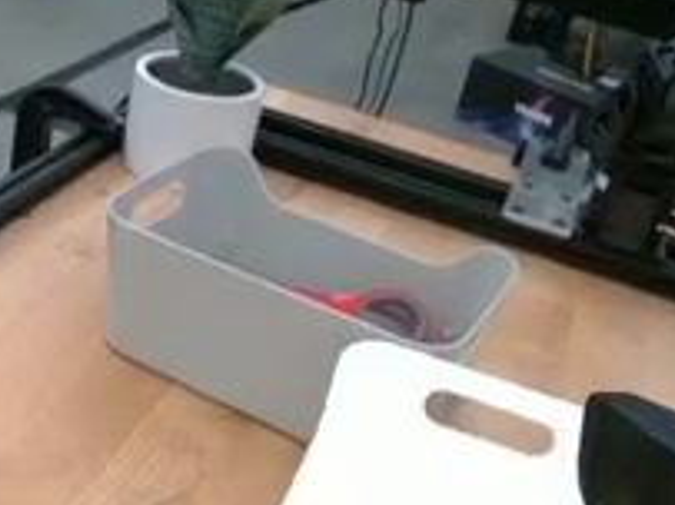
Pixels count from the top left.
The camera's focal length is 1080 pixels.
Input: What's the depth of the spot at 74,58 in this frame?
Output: 3342 mm.
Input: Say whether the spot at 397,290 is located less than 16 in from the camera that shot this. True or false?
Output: False.
